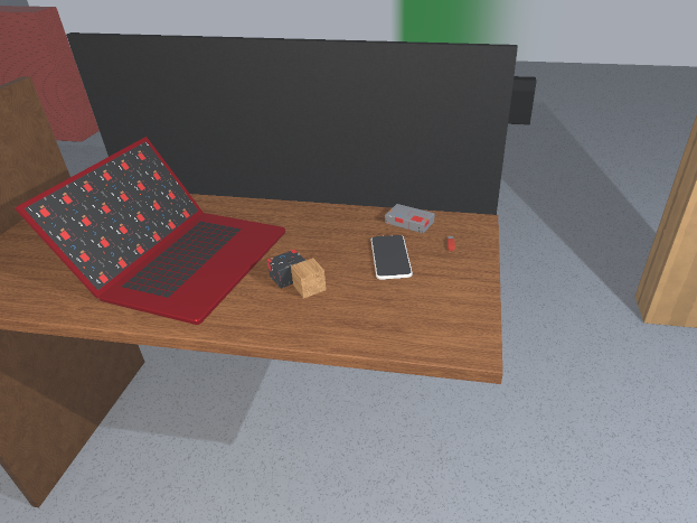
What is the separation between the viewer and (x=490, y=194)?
1443 millimetres

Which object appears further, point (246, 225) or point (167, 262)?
point (246, 225)

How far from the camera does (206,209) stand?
52.82 inches

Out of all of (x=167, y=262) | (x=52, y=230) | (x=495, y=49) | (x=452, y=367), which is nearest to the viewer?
(x=452, y=367)

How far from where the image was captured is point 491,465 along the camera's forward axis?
1.467 metres

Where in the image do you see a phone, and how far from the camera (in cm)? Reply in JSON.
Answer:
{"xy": [391, 257], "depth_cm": 111.5}

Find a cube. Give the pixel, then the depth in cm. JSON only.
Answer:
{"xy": [308, 278], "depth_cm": 101.1}

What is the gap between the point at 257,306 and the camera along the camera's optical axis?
3.346ft

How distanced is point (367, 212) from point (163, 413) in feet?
3.176

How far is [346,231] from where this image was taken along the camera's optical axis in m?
1.225

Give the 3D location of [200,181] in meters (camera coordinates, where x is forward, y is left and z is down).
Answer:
(1.638, 0.449, -0.243)

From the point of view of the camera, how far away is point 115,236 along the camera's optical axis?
3.659 feet

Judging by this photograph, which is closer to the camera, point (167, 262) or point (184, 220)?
point (167, 262)

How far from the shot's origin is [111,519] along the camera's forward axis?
1.432m

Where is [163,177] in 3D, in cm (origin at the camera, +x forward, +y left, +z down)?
(124.7, 42.5, -19.5)

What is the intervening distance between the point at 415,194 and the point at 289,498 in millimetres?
915

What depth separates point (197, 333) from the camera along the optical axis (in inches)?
38.11

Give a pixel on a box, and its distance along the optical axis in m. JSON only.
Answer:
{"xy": [410, 218], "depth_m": 1.209}

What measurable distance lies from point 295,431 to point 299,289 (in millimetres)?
743

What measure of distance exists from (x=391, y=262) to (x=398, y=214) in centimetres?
17.5
